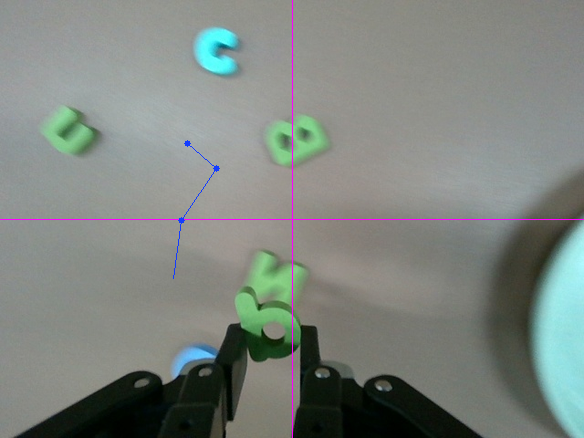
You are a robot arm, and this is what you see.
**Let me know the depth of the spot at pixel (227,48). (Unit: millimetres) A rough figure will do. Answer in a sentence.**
The camera sees the spot at pixel (227,48) at a depth of 211 mm.

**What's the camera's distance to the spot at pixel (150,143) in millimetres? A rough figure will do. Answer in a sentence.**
The distance between the lens and the spot at pixel (150,143) is 221 mm.

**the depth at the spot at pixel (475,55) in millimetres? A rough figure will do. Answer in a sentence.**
The picture puts the spot at pixel (475,55) at a depth of 207 mm.

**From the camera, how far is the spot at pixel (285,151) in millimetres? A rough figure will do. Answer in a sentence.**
By my estimate, the spot at pixel (285,151) is 210 mm from the camera.

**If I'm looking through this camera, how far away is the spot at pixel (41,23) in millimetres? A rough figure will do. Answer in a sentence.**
From the viewpoint of this photo, the spot at pixel (41,23) is 214 mm away.

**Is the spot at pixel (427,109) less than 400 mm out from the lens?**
yes

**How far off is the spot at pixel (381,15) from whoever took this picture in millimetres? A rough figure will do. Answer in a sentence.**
The spot at pixel (381,15) has a depth from the camera of 206 mm.

